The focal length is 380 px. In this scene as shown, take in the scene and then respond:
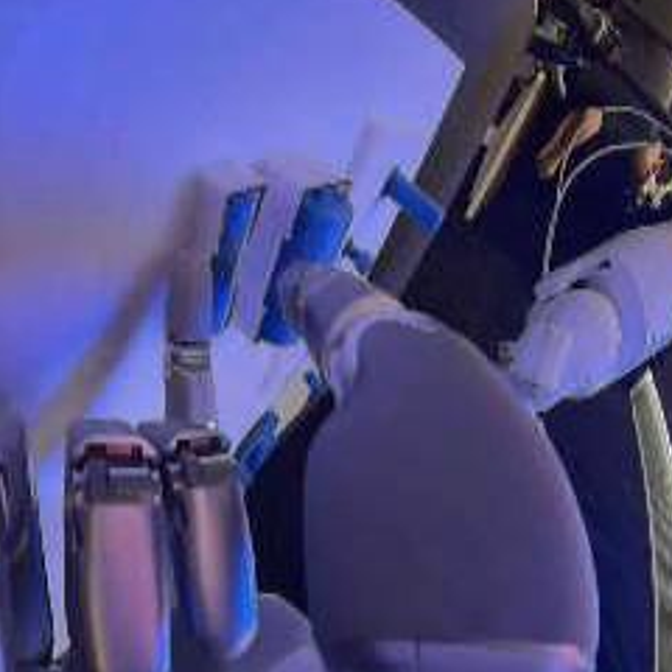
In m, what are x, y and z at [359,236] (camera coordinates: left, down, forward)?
(-0.018, -0.058, 0.274)

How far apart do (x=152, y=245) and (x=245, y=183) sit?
0.110 feet

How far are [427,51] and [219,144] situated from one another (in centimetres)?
16.6

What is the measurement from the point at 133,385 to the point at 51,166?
0.282 feet

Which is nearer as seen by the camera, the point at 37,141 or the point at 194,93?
the point at 37,141

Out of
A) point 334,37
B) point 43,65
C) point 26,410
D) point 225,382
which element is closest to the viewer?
point 43,65

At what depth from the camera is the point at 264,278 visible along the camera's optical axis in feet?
0.481

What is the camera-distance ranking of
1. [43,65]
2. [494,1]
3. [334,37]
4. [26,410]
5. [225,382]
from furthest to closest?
[494,1]
[225,382]
[334,37]
[26,410]
[43,65]

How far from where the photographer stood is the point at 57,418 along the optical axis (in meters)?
0.103

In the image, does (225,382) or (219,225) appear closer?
(219,225)

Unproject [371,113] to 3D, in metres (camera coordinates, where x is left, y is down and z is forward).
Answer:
(-0.022, -0.095, 0.192)

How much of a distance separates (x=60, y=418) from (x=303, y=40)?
0.136m

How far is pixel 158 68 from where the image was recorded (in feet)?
0.256

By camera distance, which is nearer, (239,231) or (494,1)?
(239,231)

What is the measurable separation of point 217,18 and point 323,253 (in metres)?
0.078

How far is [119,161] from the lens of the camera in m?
0.082

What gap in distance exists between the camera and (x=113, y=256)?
0.095 meters

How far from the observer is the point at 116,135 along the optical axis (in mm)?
77

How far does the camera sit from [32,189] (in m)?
0.063

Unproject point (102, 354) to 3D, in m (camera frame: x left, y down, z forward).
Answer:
(0.078, 0.004, 0.110)

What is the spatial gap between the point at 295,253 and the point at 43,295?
0.089m

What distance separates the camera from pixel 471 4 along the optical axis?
9.39 inches

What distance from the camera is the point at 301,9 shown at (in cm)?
10.9
